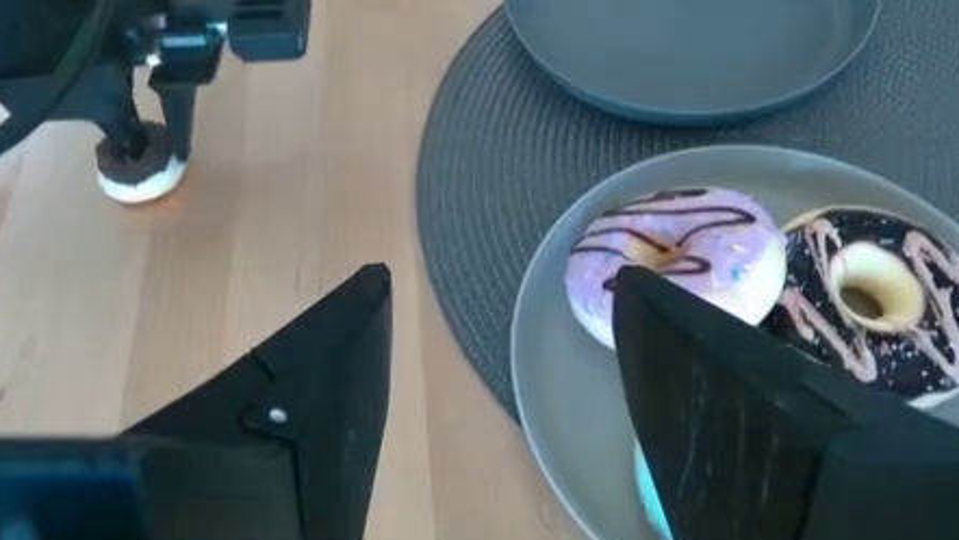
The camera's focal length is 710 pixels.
With the gripper at the image centre, which of its sides is more likely to bump the chocolate donut at <881, 311>, right or left?
=> right
If the gripper were directly over the chocolate donut at <881, 311> but should be over the pink donut at <695, 233>, which way should it shift to correct the error, right or left?
=> left
Is the strip of image to the left of the pink donut at <695, 233> narrower than the strip to its right?
=> no
